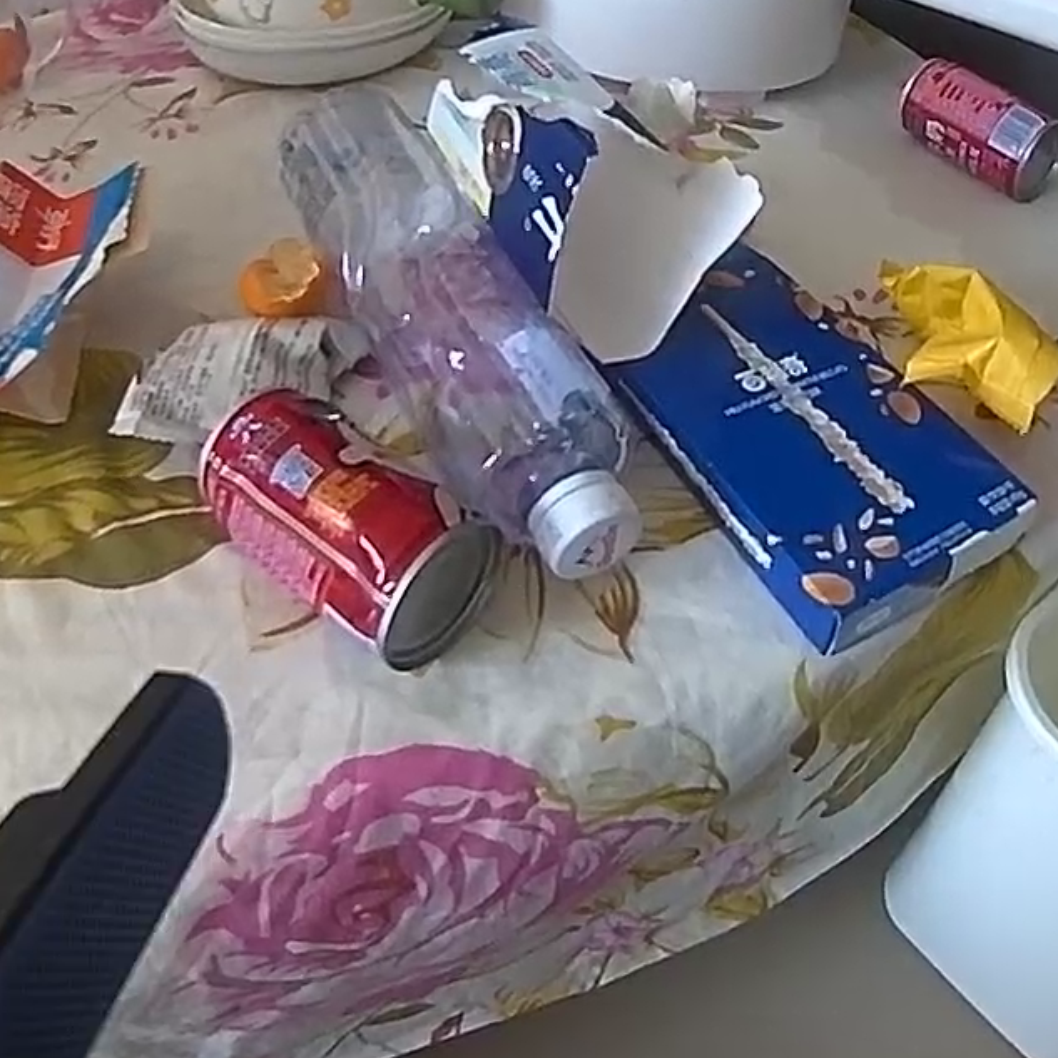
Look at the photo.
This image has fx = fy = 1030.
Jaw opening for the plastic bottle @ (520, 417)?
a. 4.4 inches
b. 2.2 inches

b

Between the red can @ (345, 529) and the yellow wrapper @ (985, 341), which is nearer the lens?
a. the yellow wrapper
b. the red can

b

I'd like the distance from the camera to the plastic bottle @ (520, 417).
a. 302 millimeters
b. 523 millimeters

a

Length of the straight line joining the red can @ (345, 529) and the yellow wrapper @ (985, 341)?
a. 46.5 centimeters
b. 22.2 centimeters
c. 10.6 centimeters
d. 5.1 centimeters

b

